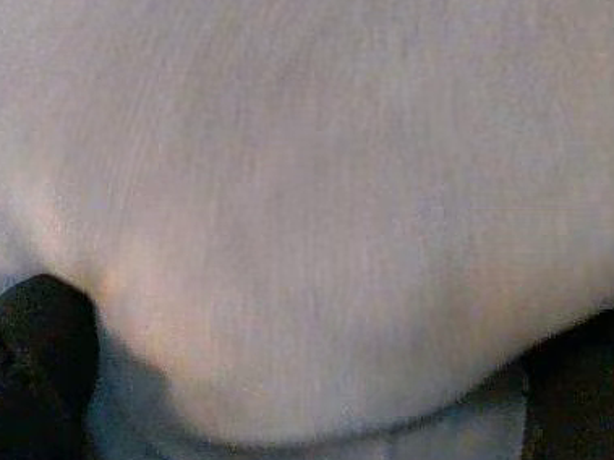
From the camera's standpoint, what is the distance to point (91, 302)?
83 mm

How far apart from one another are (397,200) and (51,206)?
4.3cm

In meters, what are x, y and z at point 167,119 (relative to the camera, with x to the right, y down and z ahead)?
(-0.015, -0.012, 0.072)

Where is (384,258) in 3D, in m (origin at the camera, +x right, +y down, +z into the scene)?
(0.008, 0.003, 0.069)

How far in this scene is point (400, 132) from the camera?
0.220 ft

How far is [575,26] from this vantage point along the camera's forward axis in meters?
0.066

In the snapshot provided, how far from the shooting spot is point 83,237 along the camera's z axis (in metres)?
0.079

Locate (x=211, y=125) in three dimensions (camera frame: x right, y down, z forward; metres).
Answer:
(-0.010, -0.011, 0.071)

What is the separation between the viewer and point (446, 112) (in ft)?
0.218

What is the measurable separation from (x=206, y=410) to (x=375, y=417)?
2.1 centimetres

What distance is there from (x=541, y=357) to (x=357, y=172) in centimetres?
3.7

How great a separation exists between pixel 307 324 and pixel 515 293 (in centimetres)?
2.3

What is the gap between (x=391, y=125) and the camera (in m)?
0.067

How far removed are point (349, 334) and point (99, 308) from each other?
0.107 feet

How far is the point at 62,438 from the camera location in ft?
0.248

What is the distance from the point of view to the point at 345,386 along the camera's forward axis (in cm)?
7.6

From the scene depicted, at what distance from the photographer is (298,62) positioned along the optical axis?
0.068m
